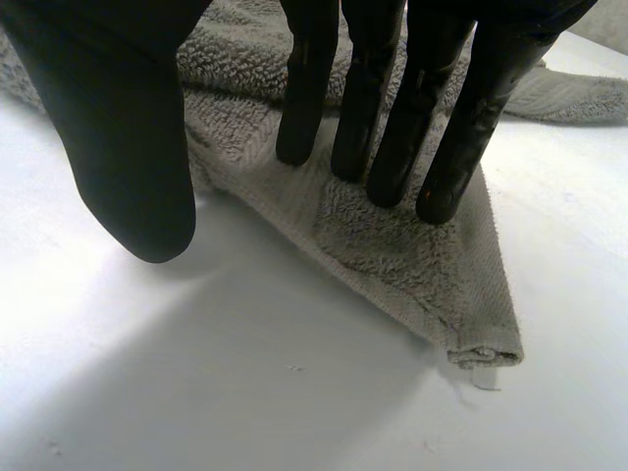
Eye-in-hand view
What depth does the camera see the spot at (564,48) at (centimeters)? About 50.5 centimeters
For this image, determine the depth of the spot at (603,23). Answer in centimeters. About 53.7 centimeters
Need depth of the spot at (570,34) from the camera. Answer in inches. About 21.8 inches
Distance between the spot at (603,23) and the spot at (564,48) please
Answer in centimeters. About 9.6 centimeters
